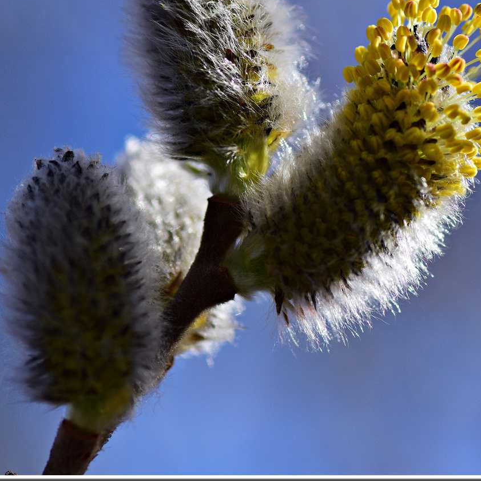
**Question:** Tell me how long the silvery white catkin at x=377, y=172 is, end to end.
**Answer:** 32 mm

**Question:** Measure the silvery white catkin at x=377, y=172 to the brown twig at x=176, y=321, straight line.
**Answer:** 22 mm

